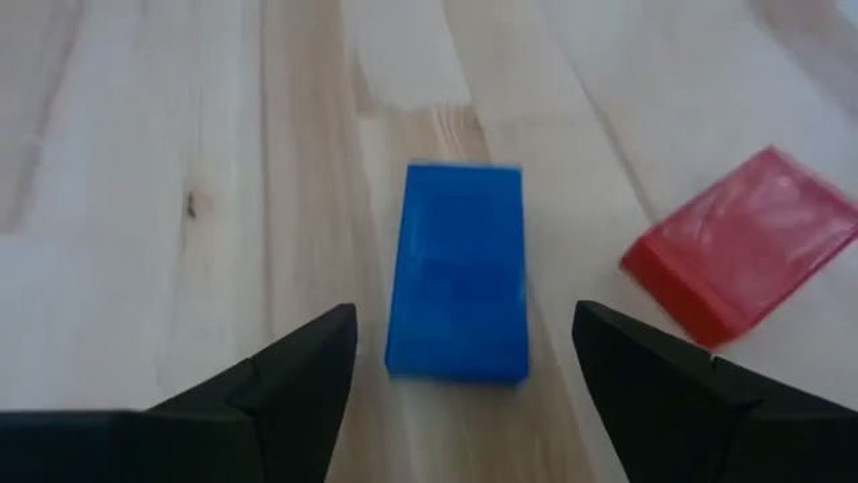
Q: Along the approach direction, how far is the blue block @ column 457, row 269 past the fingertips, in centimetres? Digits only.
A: 0.8
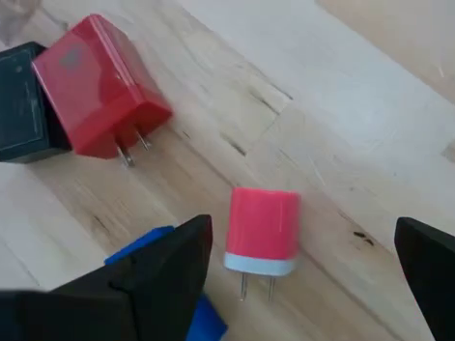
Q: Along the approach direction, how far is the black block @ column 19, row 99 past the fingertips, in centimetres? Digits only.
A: 8.0
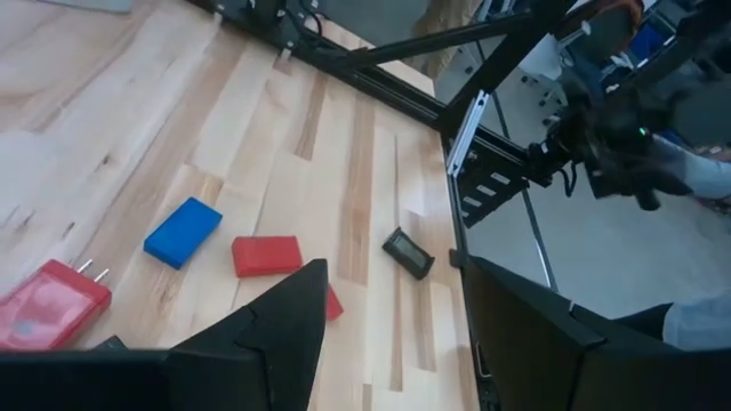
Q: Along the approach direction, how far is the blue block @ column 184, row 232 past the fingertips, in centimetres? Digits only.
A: 19.7
